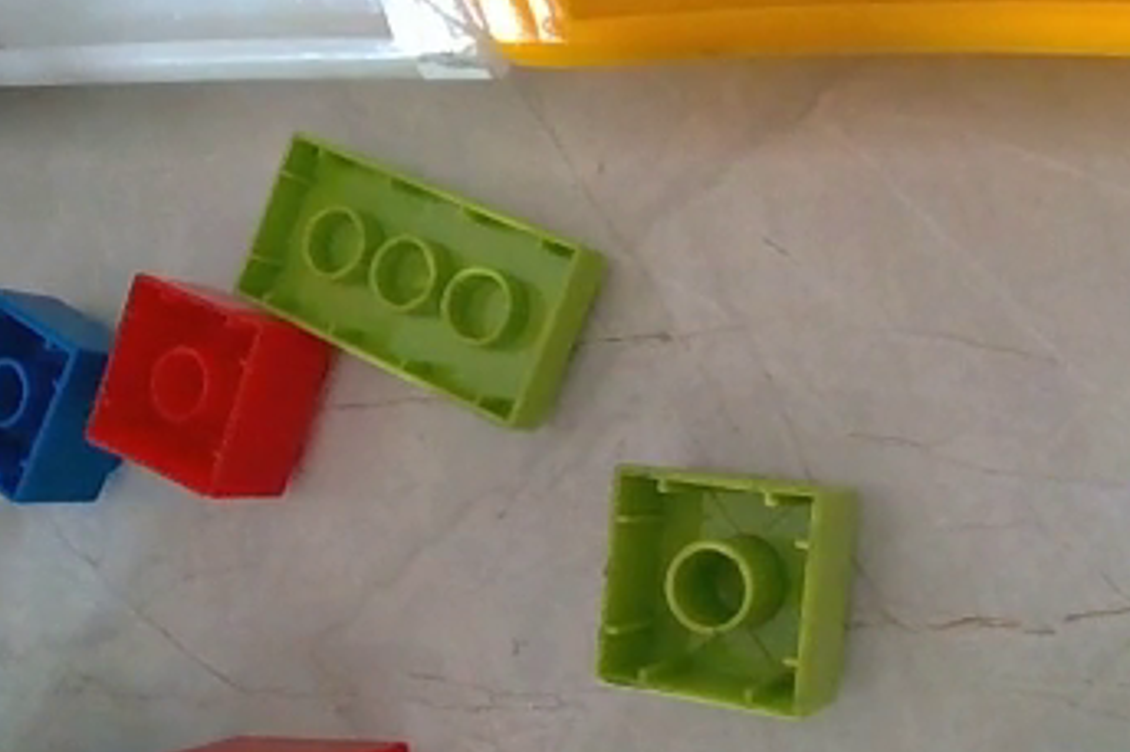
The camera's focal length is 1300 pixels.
[request] Viewed from the camera, which direction does the red brick located at (211, 385) move if it trades places with the long green brick located at (422, 280): right or left?
[reply] right
[request] After a horizontal mirror of the image, is the red brick located at (211, 385) found to the right or left of the upturned green brick located at (727, 586)?
[reply] right
[request] If the robot clears objects from right to left in the image, which does it pick first, the upturned green brick located at (727, 586) or the long green brick located at (422, 280)?
[reply] the upturned green brick
